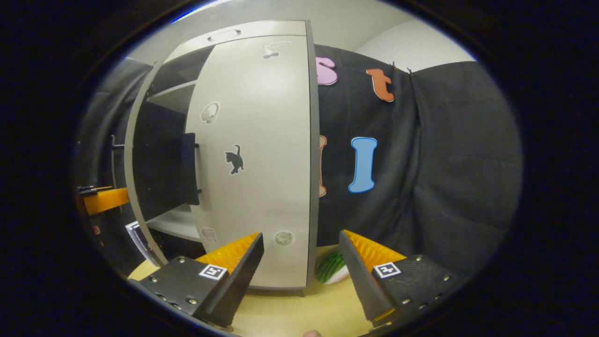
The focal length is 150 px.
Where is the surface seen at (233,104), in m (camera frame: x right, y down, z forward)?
(-0.124, -0.145, 0.233)

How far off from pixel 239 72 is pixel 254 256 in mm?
349

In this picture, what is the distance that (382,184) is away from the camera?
0.699 metres

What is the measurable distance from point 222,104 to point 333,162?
529mm

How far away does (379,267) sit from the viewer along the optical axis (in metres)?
0.066

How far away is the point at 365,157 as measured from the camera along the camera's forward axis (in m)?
0.668

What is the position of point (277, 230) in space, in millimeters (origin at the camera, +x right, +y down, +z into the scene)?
(-44, 131, 274)

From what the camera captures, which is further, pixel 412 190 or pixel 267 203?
pixel 412 190

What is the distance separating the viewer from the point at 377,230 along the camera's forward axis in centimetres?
74.8

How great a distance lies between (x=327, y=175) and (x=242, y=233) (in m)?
0.481

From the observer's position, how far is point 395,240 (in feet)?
2.583

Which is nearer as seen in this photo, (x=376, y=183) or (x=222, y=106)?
(x=222, y=106)

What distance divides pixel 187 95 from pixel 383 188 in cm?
95.9

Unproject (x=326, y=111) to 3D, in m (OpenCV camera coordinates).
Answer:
(0.121, -0.313, 0.615)

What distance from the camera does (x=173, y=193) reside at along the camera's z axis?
0.386m

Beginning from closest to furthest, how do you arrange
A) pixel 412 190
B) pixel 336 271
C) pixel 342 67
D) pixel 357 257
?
pixel 357 257 < pixel 336 271 < pixel 342 67 < pixel 412 190

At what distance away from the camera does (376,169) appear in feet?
2.242

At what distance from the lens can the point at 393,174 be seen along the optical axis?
0.697 meters

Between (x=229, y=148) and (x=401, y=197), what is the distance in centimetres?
90.4

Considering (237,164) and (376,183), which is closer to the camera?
(237,164)

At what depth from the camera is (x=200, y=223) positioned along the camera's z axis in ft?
0.834

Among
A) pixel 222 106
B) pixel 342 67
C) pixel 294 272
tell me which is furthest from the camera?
pixel 342 67

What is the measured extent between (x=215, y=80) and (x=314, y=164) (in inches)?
11.52
